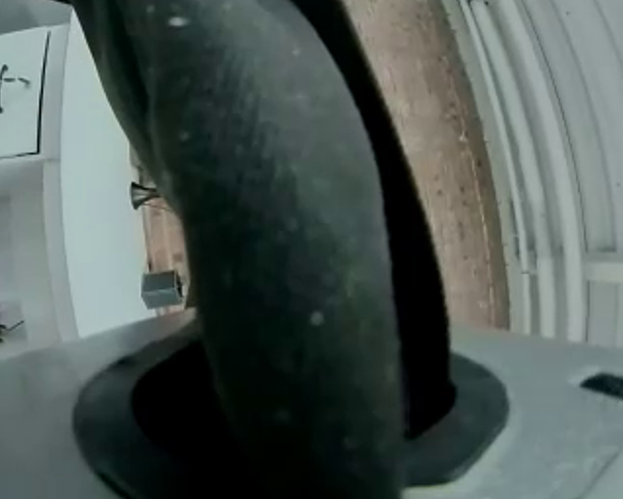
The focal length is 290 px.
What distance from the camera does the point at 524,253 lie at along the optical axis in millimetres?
1493

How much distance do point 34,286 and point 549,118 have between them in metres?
2.134

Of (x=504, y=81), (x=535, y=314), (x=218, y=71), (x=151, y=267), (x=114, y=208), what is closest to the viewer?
(x=218, y=71)

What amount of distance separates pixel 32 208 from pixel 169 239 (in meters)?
0.486

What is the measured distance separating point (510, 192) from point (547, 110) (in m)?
0.536

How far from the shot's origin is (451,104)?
1440 millimetres

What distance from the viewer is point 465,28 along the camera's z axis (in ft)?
4.798

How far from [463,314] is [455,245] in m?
0.375

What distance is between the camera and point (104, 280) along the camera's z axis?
1.954 ft

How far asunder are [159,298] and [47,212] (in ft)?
1.766

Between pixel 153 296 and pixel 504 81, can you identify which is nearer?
pixel 153 296

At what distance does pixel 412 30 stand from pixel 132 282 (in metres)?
1.808

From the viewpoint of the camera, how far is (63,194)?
0.411 m

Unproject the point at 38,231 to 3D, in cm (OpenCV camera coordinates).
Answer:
(-78.5, 0.4, 67.3)

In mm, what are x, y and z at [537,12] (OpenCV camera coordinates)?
(1439, -1292, 1176)

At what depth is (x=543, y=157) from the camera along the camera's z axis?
128.5cm

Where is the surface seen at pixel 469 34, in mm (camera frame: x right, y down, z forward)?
(1082, -1316, 1469)

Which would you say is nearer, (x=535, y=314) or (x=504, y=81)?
(x=504, y=81)

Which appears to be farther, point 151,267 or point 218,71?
point 151,267

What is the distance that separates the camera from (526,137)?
127.6 cm

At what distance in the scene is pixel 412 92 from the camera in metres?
1.344

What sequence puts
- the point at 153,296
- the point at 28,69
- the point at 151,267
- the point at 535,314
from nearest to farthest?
the point at 28,69 < the point at 153,296 < the point at 151,267 < the point at 535,314

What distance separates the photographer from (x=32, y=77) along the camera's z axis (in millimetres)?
380
